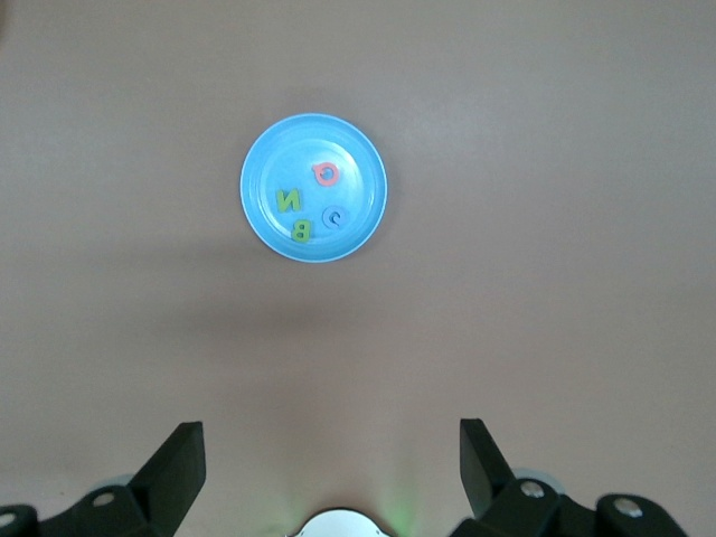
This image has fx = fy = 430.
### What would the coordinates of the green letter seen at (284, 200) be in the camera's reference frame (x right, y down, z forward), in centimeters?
(-10.5, -9.7, 60.3)

